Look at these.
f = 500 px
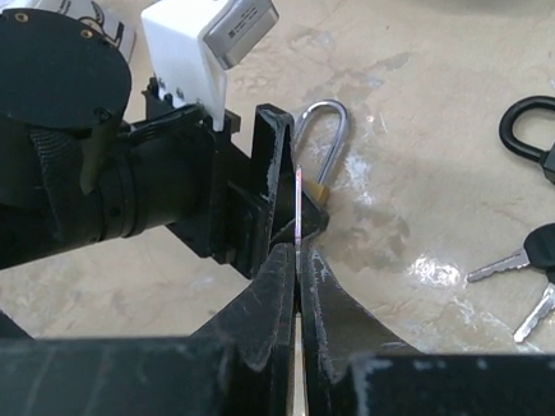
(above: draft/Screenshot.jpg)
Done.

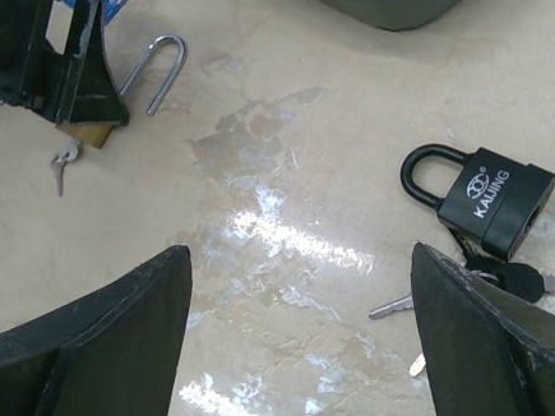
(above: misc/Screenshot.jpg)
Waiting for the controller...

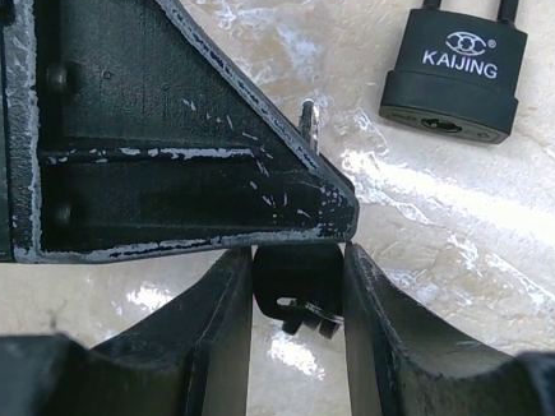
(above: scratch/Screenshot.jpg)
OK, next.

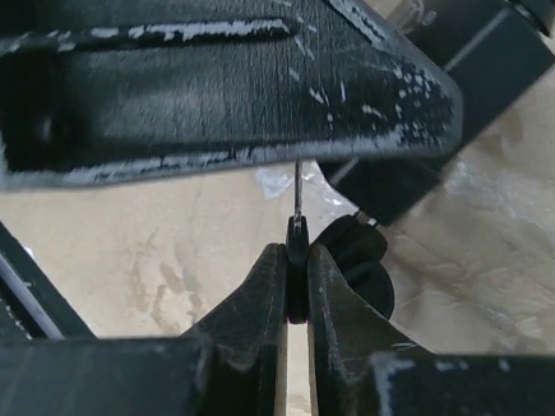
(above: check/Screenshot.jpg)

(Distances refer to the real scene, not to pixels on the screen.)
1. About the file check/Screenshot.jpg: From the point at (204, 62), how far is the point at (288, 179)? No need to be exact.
~5 in
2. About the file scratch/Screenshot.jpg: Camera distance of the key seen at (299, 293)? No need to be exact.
~6 in
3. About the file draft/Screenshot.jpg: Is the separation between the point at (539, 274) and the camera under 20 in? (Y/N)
Y
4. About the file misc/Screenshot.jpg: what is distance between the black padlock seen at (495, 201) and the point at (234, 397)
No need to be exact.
~8 in
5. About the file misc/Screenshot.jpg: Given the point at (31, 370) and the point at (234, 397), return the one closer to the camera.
the point at (31, 370)
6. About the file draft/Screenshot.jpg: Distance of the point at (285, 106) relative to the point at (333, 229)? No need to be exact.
~5 in
